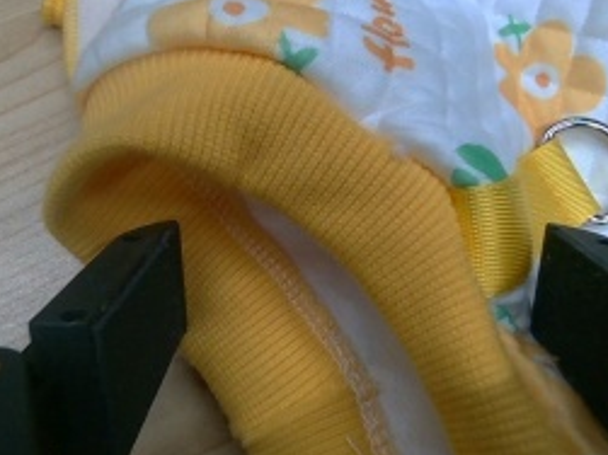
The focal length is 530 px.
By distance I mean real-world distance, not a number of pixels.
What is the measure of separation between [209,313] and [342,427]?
28 millimetres

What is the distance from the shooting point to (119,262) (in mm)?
72

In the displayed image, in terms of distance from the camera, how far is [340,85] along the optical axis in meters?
0.074

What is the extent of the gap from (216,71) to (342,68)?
1.8 cm

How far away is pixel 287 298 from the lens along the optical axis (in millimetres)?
84

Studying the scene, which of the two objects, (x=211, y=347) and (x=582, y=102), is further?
(x=582, y=102)

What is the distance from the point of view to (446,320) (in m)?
0.069

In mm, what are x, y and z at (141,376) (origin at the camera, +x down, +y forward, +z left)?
(20, 70, 22)

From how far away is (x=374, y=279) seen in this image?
71mm

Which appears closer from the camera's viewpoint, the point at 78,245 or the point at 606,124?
the point at 78,245

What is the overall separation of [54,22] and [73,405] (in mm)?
106

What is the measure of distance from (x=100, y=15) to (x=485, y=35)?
9.0 cm

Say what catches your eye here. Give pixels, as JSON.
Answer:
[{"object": "small metal ring", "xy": [599, 165]}, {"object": "orange webbing strap", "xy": [509, 211]}]

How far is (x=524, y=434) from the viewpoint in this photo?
2.71 inches

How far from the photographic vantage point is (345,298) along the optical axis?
82 millimetres

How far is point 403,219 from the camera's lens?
0.069 meters

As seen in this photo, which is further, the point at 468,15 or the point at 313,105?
the point at 468,15

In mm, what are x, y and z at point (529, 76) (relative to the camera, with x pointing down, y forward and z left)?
(-35, 121, -52)
